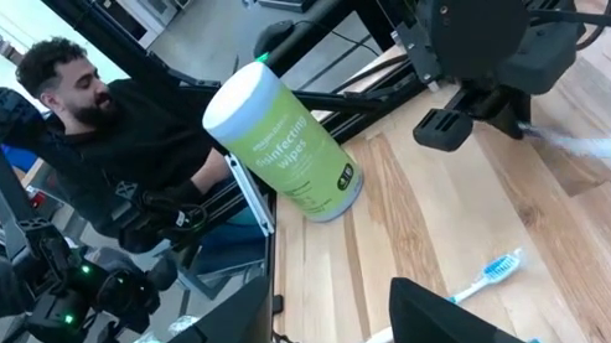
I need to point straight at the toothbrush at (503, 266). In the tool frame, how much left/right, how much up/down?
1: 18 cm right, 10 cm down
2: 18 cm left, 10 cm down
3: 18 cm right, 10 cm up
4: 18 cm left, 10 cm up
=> 1
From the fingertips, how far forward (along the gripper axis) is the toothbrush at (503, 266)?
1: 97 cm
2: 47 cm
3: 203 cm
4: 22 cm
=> 4
